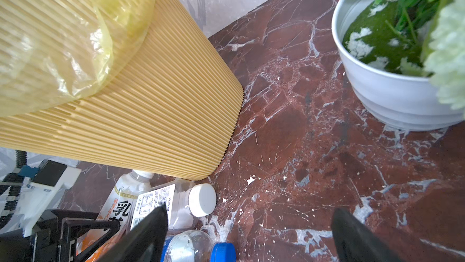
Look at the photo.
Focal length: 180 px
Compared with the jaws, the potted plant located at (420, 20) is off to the right.
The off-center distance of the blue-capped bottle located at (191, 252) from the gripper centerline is 6.4 centimetres to the left.
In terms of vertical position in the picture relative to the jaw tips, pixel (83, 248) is further down.
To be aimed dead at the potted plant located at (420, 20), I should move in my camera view up.
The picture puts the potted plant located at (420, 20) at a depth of 13.4 centimetres.
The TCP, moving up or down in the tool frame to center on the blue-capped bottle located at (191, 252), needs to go 14.4 centimetres down.
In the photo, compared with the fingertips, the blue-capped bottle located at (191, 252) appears lower.
